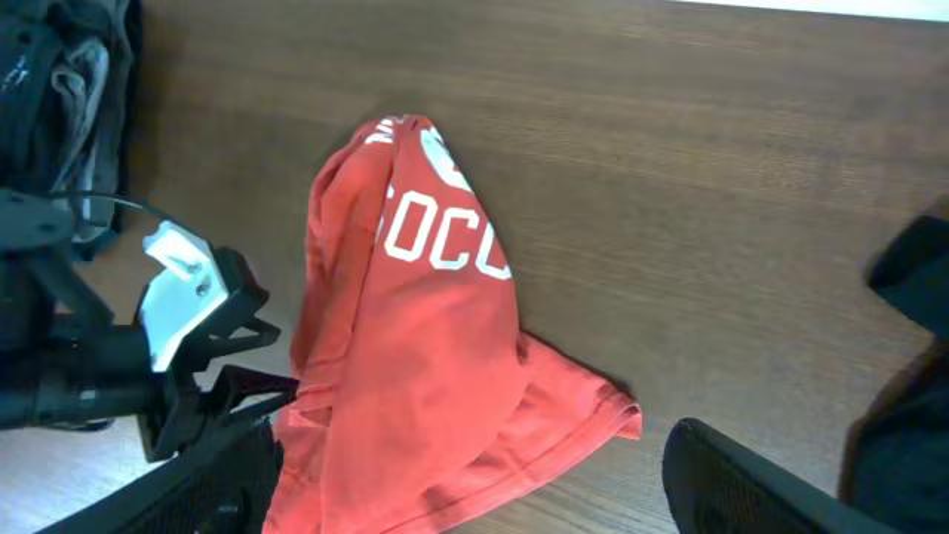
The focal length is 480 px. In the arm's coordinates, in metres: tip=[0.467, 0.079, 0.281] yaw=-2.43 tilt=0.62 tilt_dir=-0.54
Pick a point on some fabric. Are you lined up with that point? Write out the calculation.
Fabric: at (442, 416)
Spot straight below the gripper: (550, 367)
Error right in the image ~ -0.080 m
Error up in the image ~ -0.037 m
Image right, in the arm's axes = (cos(yaw), sin(yaw)) = (cos(-2.43), sin(-2.43)) = (-0.757, -0.653)
Image up, in the arm's axes = (-sin(yaw), cos(yaw)) = (0.653, -0.757)
Move = error right * image right + error up * image up = -0.080 * (-0.757, -0.653) + (-0.037) * (0.653, -0.757) = (0.036, 0.080) m
New position = tip + move = (0.467, 0.079) + (0.036, 0.080) = (0.503, 0.159) m
Distance to move = sqrt(0.036**2 + 0.080**2) = 0.088 m
Lined up (within 0.02 m)? 0.088 >= 0.02, so no
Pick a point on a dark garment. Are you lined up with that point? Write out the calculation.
Dark garment: at (900, 451)
Spot straight below the gripper: (550, 367)
Error right in the image ~ 0.223 m
Error up in the image ~ -0.049 m
Image right, in the arm's axes = (cos(yaw), sin(yaw)) = (cos(-2.43), sin(-2.43)) = (-0.757, -0.653)
Image up, in the arm's axes = (-sin(yaw), cos(yaw)) = (0.653, -0.757)
Move = error right * image right + error up * image up = 0.223 * (-0.757, -0.653) + (-0.049) * (0.653, -0.757) = (-0.201, -0.109) m
New position = tip + move = (0.467, 0.079) + (-0.201, -0.109) = (0.266, -0.030) m
Distance to move = sqrt((-0.201)**2 + (-0.109)**2) = 0.229 m
Lined up (within 0.02 m)? 0.229 >= 0.02, so no
